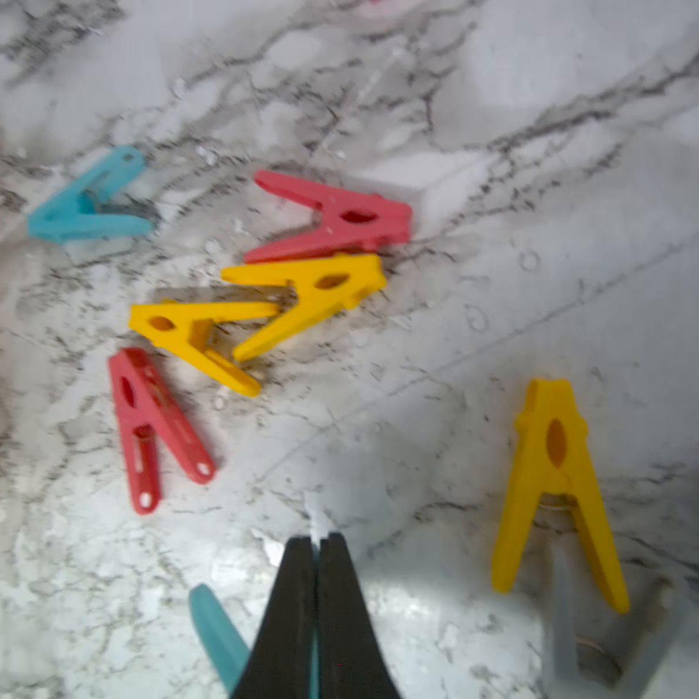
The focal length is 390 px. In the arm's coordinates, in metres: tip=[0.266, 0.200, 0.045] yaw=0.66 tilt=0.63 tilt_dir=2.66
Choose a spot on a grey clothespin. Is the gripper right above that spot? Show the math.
Grey clothespin: at (641, 634)
Where the gripper would land: (347, 517)
Gap right in the image ≈ 0.079 m
Gap up in the image ≈ -0.020 m
Image right, in the arm's axes = (cos(yaw), sin(yaw)) = (cos(0.66), sin(0.66)) = (0.790, 0.613)
Image up, in the arm's axes = (-sin(yaw), cos(yaw)) = (-0.613, 0.790)
Move = gap right × image right + gap up × image up = 0.079 × (0.790, 0.613) + (-0.020) × (-0.613, 0.790) = (0.075, 0.033) m
Target = tip + move = (0.266, 0.200) + (0.075, 0.033) = (0.341, 0.233) m
Distance to move = √(0.075² + 0.033²) = 0.082 m
Lined up (within 0.02 m)? 0.082 ≥ 0.02, so no
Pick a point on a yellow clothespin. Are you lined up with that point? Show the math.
Yellow clothespin: at (551, 467)
Where the gripper would land: (347, 517)
Gap right in the image ≈ 0.057 m
Gap up in the image ≈ 0.021 m
Image right, in the arm's axes = (cos(yaw), sin(yaw)) = (cos(0.66), sin(0.66)) = (0.790, 0.613)
Image up, in the arm's axes = (-sin(yaw), cos(yaw)) = (-0.613, 0.790)
Move = gap right × image right + gap up × image up = 0.057 × (0.790, 0.613) + 0.021 × (-0.613, 0.790) = (0.032, 0.052) m
Target = tip + move = (0.266, 0.200) + (0.032, 0.052) = (0.298, 0.252) m
Distance to move = √(0.032² + 0.052²) = 0.061 m
Lined up (within 0.02 m)? 0.061 ≥ 0.02, so no
